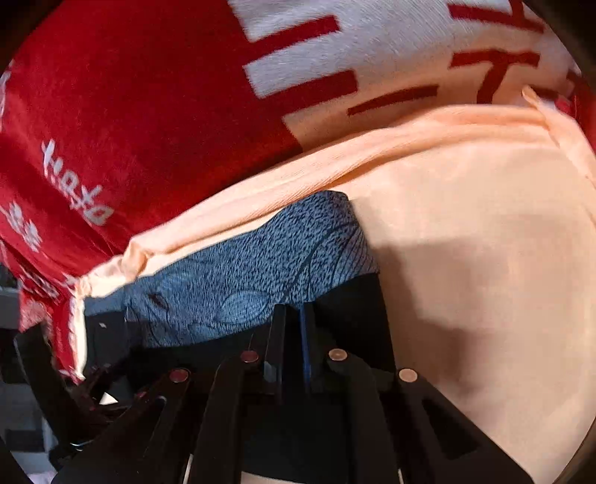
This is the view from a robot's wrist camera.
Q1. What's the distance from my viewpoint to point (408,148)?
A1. roughly 0.124 metres

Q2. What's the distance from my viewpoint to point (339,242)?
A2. roughly 0.112 metres

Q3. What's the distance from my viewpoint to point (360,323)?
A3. roughly 0.101 metres

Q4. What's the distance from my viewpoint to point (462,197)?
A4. roughly 0.108 metres

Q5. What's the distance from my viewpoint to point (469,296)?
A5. roughly 0.096 metres

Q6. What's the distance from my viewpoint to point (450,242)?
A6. roughly 0.107 metres

